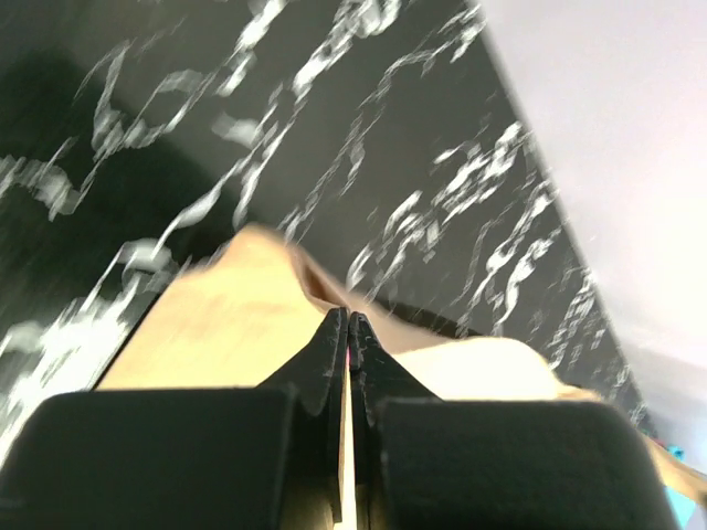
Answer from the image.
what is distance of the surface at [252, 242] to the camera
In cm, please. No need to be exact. I'd say 22 cm.
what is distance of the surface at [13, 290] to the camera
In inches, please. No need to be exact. Depth: 6 in.
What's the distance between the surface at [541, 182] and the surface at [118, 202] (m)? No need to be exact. Just about 0.34 m.
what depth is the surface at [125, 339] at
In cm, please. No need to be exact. I'd say 19 cm.
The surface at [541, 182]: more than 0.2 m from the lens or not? Yes
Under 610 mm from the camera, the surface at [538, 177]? Yes
